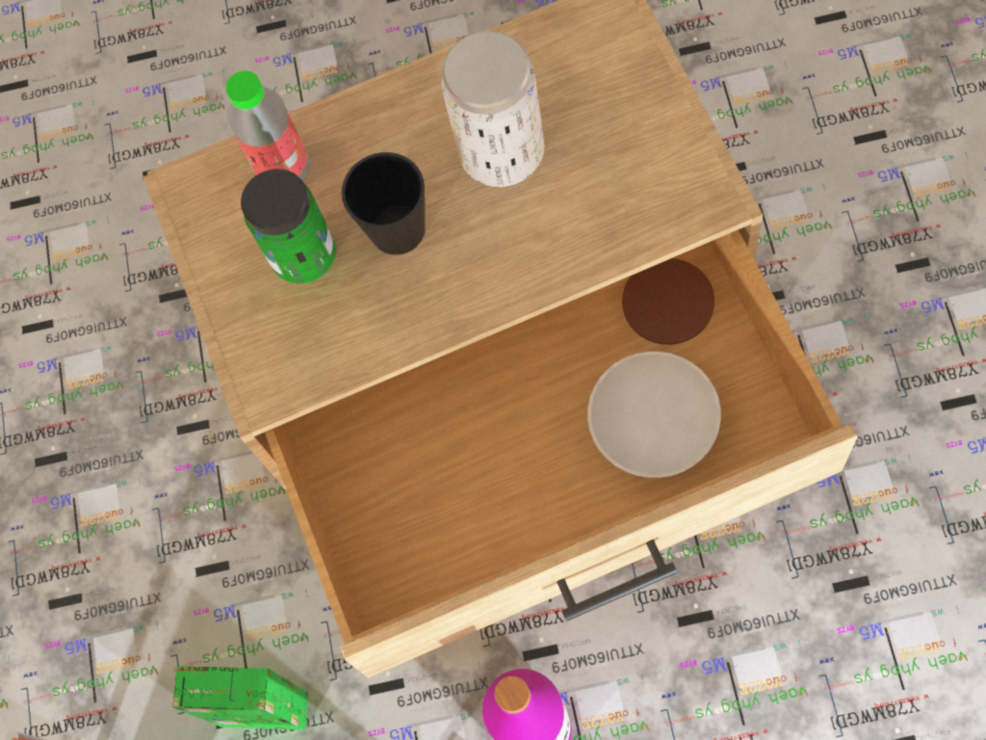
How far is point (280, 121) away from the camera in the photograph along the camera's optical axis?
1278 millimetres

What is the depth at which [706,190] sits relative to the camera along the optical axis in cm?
133.0

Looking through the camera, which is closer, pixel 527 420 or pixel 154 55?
pixel 527 420

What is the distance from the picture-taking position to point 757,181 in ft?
5.750

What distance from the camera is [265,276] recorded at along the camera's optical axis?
4.411ft

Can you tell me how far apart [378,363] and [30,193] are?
75.1 cm

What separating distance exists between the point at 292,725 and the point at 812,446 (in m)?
0.639

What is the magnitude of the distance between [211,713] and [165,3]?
0.945 meters

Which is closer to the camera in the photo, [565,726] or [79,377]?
[565,726]

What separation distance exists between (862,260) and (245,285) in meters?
0.748

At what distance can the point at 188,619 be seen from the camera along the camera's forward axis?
1.642 m

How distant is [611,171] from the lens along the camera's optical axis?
1346 mm

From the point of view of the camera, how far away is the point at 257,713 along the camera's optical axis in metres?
1.451

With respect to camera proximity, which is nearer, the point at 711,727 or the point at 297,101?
the point at 711,727

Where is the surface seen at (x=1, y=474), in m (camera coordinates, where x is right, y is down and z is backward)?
(-0.573, 0.122, -1.722)

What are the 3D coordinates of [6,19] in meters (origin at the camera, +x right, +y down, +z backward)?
(-0.637, -0.458, -1.935)

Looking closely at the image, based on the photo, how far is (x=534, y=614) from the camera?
160.6 centimetres
